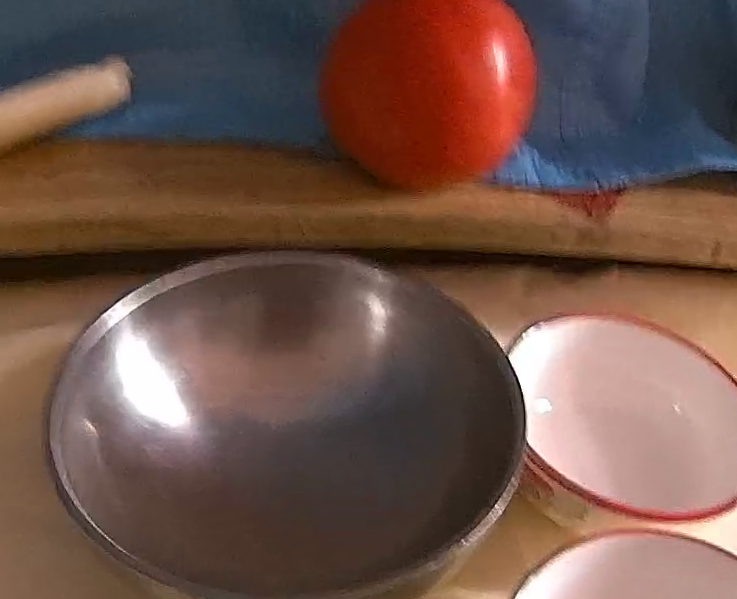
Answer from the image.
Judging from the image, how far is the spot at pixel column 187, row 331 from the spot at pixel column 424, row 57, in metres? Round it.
~0.11 m.
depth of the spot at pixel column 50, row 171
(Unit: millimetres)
~250 mm.
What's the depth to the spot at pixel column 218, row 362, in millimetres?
~217 mm.
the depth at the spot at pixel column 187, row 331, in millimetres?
~216 mm.
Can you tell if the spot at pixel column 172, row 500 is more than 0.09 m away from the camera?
Yes.
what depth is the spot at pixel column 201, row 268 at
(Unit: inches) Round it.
~9 in.
